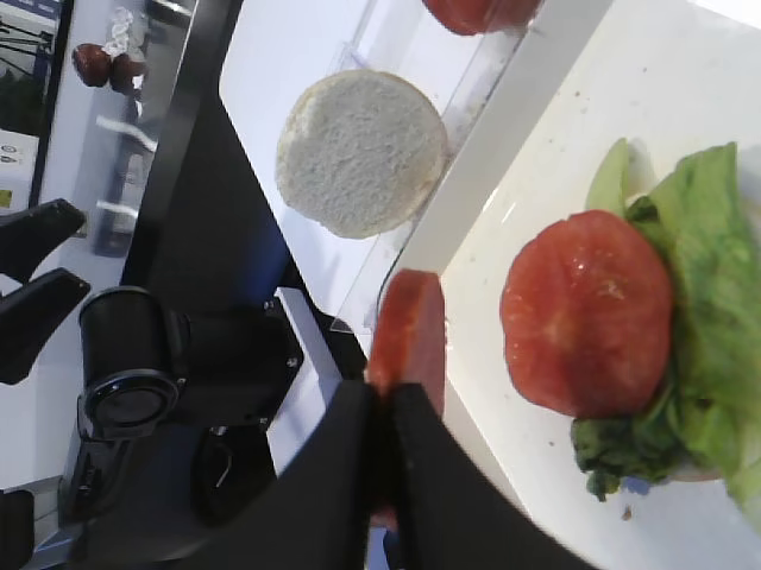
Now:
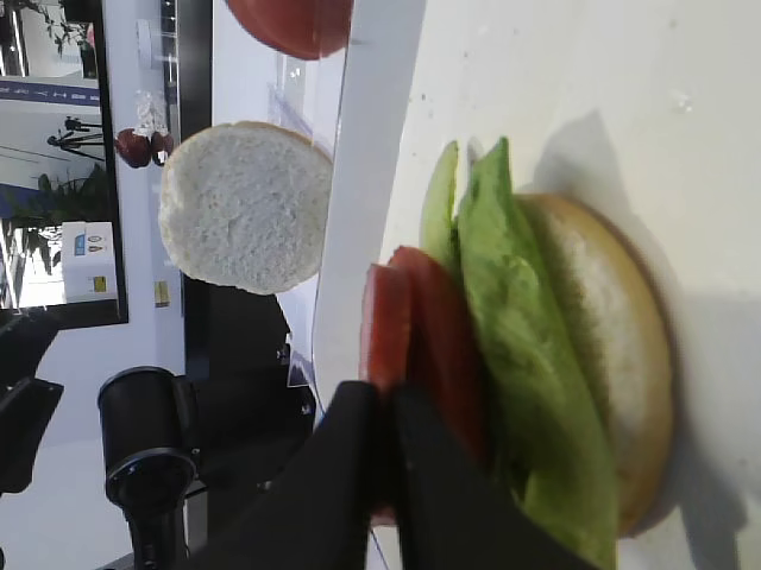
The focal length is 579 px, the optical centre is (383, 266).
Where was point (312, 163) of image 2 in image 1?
[431, 126]
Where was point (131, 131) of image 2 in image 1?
[98, 47]
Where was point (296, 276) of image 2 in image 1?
[376, 227]
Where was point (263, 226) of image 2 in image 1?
[367, 173]
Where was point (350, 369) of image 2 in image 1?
hidden
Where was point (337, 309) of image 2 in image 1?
[418, 264]
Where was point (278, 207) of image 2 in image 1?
[386, 159]
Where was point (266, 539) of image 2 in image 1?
on the gripper
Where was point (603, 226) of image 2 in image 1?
out of view
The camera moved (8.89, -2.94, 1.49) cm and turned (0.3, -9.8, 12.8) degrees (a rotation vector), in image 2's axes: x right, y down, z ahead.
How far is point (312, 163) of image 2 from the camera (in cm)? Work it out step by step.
In image 1: (431, 126)
Lens distortion: small
Without the rotation = (431, 126) rotated by (-0.3, 9.8, -12.8) degrees = (499, 107)
Shift in x = 499 - 312 = 187 px
Pixels from centre = 499 - 383 = 116 px
Depth = (focal length * move right - pixels from centre * move ahead) / shift = (579 * 8.89 - 116 * 1.49) / 187 = (5147.31 - 172.84) / 187 = 4974.47 / 187 = 26.6 cm
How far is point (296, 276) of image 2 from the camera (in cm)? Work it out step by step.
In image 1: (376, 227)
Lens distortion: small
Without the rotation = (376, 227) rotated by (-0.3, 9.8, -12.8) degrees = (467, 221)
Shift in x = 467 - 296 = 171 px
Pixels from centre = 467 - 383 = 84 px
Depth = (focal length * move right - pixels from centre * move ahead) / shift = (579 * 8.89 - 84 * 1.49) / 171 = (5147.31 - 125.16) / 171 = 5022.15 / 171 = 29.4 cm
